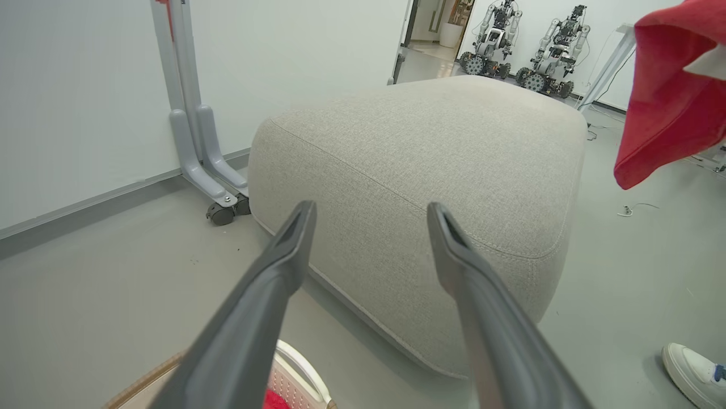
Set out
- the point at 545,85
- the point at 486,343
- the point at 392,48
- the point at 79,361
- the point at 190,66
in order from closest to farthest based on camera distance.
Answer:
the point at 486,343, the point at 79,361, the point at 190,66, the point at 392,48, the point at 545,85

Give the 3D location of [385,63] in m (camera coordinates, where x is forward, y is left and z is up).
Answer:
(1.310, -0.107, 0.624)

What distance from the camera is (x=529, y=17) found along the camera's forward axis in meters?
3.038

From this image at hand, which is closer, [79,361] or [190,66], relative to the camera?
[79,361]

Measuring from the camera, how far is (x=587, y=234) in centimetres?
96.8

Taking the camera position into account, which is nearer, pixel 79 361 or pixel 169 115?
pixel 79 361

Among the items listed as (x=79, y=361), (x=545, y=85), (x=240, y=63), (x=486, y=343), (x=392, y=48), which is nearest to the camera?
(x=486, y=343)

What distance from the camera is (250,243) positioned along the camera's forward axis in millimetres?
671

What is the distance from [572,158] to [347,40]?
0.845 metres

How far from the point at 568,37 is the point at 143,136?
144.19 inches

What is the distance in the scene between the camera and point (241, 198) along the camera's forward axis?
0.719 metres

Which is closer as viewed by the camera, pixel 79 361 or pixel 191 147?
pixel 79 361

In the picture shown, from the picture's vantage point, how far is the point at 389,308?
0.409 m

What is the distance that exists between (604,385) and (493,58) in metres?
3.477

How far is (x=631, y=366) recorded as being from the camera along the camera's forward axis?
573 mm

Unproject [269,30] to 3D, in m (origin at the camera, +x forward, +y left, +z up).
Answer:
(0.768, 0.261, 0.462)

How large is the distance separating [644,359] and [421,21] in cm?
465.1

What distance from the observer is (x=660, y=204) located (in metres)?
1.279

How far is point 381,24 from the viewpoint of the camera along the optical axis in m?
1.155

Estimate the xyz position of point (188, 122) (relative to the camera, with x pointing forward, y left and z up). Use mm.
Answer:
(698, 445, 185)

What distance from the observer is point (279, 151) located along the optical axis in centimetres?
47.1

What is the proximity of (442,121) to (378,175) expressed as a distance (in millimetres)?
215

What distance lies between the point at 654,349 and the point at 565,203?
1.866 feet
